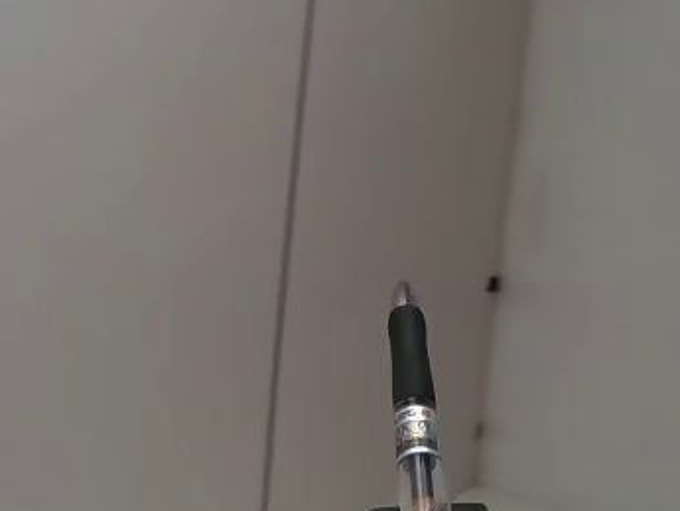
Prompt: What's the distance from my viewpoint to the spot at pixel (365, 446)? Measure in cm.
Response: 71.6

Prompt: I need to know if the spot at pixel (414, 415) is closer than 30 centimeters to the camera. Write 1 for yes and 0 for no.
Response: 1

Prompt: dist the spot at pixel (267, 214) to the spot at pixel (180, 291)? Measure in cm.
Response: 9.6

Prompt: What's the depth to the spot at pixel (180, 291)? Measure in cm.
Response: 50.6

